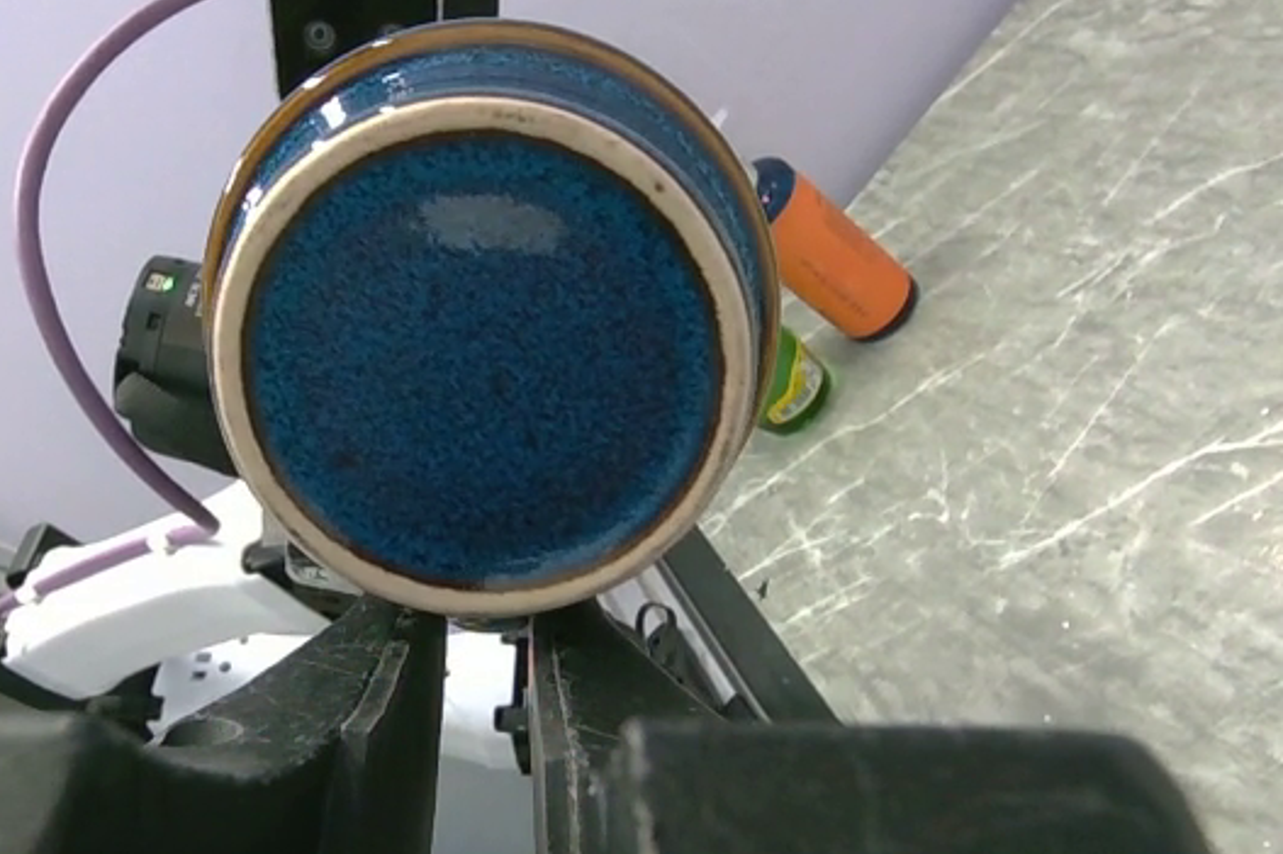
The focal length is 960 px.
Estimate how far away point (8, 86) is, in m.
0.587
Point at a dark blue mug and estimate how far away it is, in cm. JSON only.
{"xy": [490, 283], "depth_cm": 8.7}
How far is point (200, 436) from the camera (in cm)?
30.8
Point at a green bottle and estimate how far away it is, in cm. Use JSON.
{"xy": [799, 388], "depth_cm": 62.0}
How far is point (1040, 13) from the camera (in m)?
0.646
